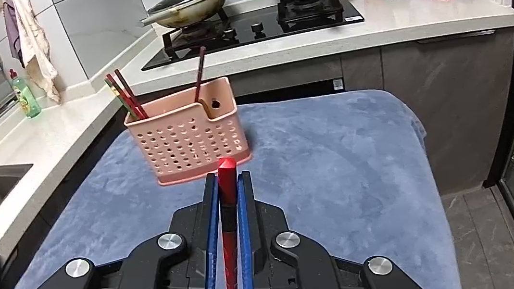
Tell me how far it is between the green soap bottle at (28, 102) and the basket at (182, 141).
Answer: Around 92.0 cm
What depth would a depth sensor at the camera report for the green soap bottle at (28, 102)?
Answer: Around 102.5 cm
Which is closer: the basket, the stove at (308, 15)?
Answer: The basket
